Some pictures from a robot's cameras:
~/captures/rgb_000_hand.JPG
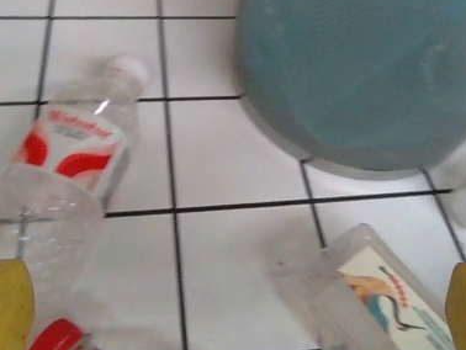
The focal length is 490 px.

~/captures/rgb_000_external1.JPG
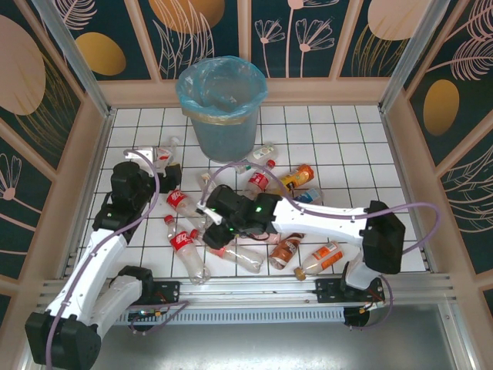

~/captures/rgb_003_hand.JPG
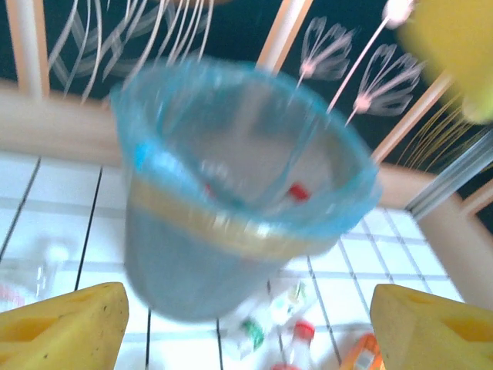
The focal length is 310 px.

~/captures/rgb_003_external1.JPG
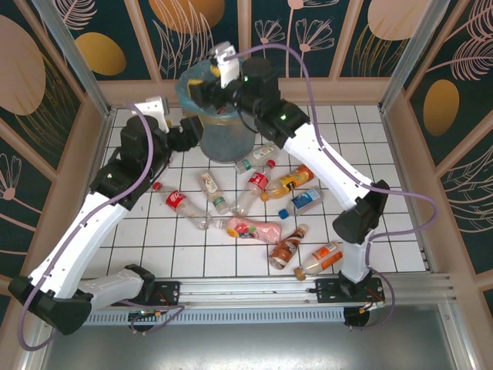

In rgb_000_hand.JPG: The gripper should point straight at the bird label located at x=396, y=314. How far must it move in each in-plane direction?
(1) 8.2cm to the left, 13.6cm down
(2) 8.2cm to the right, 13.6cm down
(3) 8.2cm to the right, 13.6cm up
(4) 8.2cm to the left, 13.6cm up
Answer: 2
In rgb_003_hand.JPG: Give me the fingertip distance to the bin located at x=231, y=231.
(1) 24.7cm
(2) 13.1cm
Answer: 2
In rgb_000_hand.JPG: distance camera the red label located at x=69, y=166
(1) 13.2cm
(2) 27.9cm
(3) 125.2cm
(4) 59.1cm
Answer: 2
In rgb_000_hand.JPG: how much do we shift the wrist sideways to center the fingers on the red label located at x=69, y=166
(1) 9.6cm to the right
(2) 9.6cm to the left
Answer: 2
